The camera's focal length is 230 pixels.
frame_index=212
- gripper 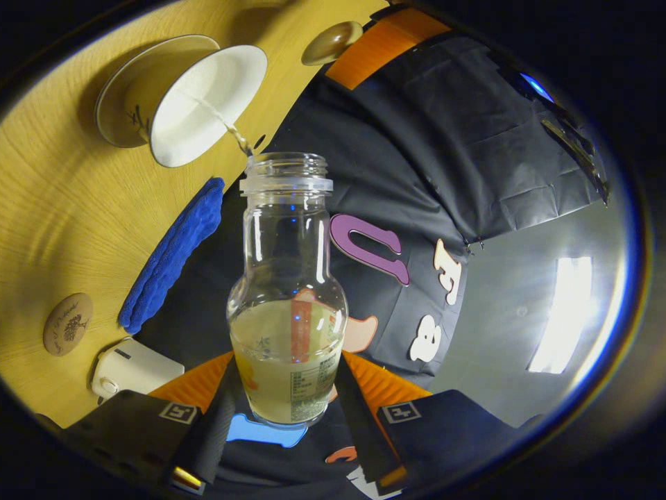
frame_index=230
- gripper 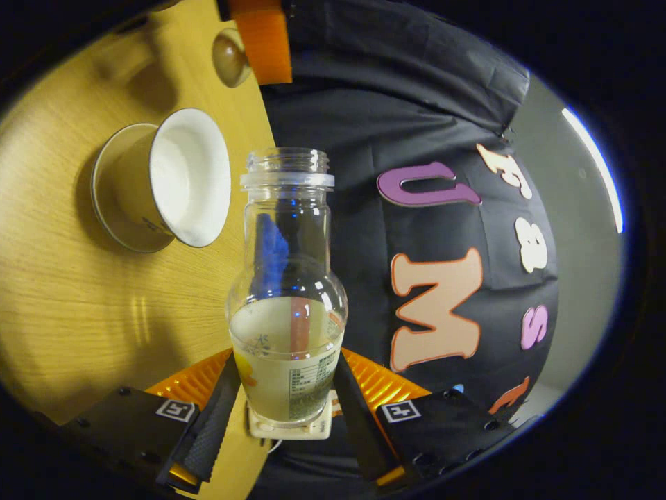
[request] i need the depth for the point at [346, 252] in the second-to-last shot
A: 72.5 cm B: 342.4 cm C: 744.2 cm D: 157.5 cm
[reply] A
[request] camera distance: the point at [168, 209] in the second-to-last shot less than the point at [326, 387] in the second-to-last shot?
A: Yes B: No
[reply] B
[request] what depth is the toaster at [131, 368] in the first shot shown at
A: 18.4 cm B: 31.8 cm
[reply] A
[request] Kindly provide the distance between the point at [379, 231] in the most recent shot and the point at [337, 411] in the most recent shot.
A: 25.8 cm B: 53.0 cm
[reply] B
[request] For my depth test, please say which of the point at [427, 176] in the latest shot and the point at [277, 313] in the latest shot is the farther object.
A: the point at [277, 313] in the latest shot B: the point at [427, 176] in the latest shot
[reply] B
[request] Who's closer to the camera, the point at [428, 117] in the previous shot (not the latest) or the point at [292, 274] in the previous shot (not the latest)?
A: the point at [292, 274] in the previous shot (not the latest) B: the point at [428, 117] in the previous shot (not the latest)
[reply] A
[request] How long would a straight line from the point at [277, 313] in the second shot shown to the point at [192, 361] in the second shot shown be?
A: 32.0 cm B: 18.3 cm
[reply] B
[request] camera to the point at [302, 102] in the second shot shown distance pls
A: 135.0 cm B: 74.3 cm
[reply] B
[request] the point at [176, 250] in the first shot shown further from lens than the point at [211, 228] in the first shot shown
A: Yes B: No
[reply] B
